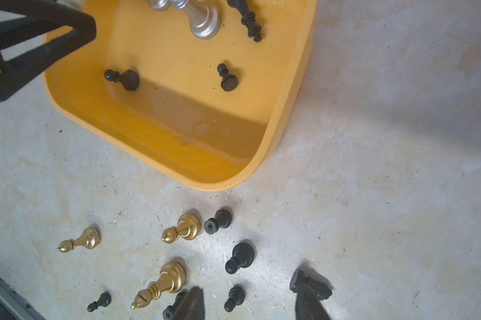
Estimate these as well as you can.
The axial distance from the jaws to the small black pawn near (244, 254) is 3.7 inches.
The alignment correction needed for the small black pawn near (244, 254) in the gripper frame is 0.3 inches to the left and 3.5 inches down.
